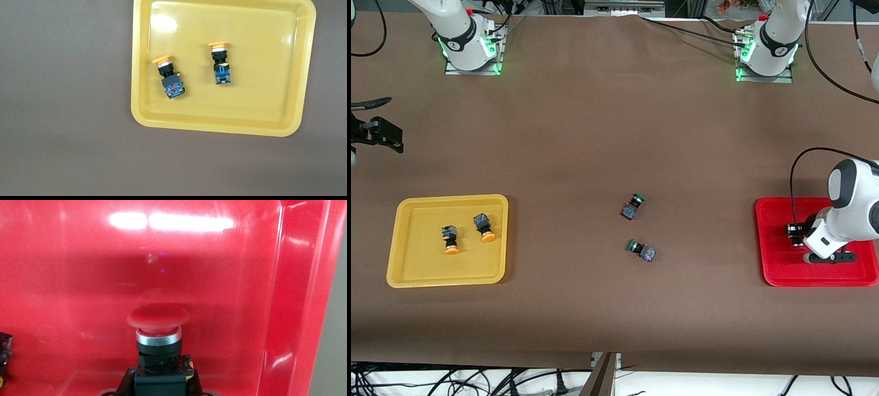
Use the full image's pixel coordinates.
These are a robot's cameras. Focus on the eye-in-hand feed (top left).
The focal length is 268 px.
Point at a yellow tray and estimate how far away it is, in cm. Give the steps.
Position in the image: (144, 56)
Edges: (133, 53), (308, 67)
Span in pixels = sqrt((308 - 133)^2 + (67 - 53)^2) = 176 px
Actual span ≈ 33.4 cm
Depth = focal length * actual span / span in pixels = 268 * 33.4 / 176 = 50.9 cm
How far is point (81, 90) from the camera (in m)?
0.54
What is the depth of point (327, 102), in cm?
54.0
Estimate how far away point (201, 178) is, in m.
0.57
